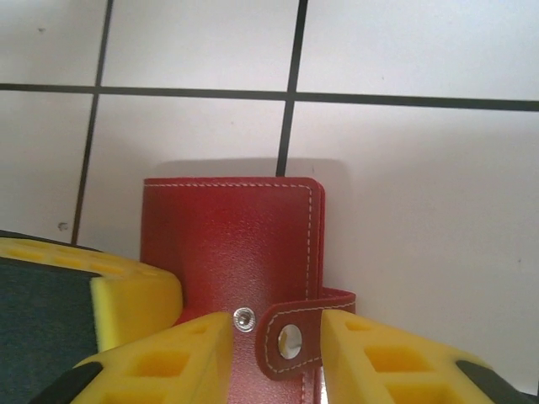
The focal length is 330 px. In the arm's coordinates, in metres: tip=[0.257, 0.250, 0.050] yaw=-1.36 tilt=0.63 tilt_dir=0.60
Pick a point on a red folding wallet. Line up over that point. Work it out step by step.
Red folding wallet: at (240, 240)
Spot straight below the gripper: (287, 317)
Gap right in the image: about -0.020 m
Gap up in the image: about 0.026 m
Image right, in the arm's axes = (cos(yaw), sin(yaw)) = (cos(-1.36), sin(-1.36)) = (0.209, -0.978)
Image up, in the arm's axes = (-sin(yaw), cos(yaw)) = (0.978, 0.209)
Move = gap right * image right + gap up * image up = -0.020 * (0.209, -0.978) + 0.026 * (0.978, 0.209) = (0.021, 0.025) m
Target = tip + move = (0.257, 0.250) + (0.021, 0.025) = (0.278, 0.275) m
Distance to move = sqrt(0.021^2 + 0.025^2) = 0.033 m
Lined up before the move (within 0.02 m)? 0.033 >= 0.02, so no
